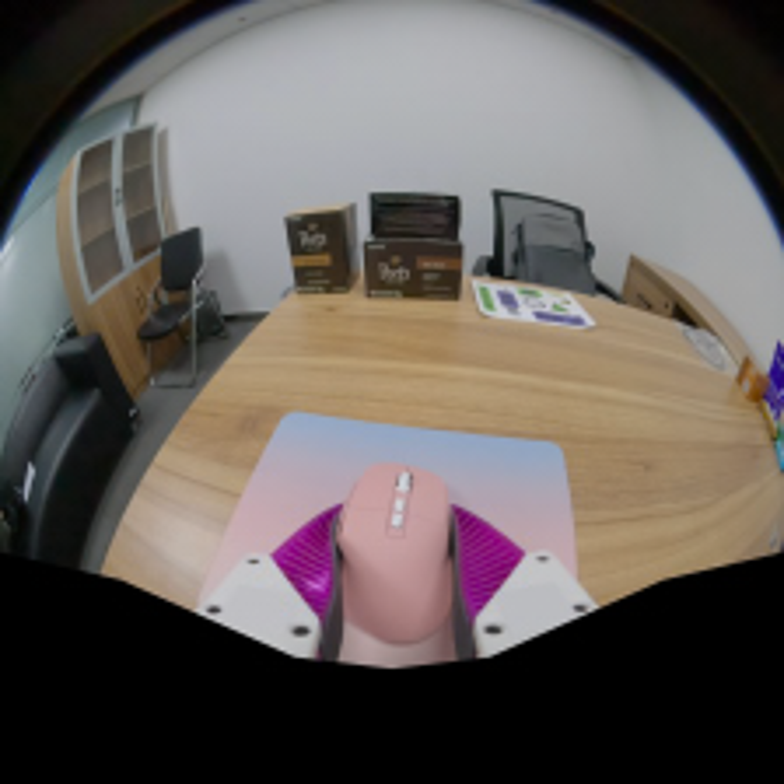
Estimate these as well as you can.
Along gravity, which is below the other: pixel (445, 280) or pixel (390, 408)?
pixel (390, 408)
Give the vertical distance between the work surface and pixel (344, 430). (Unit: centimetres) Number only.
0.0
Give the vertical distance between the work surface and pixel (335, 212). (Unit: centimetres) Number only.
14.7
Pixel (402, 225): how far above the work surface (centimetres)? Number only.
12.4
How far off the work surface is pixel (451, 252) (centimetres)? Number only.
8.5
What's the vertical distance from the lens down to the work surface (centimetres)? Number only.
20.6
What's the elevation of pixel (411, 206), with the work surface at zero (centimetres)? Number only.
15.3
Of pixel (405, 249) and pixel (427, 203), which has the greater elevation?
pixel (427, 203)
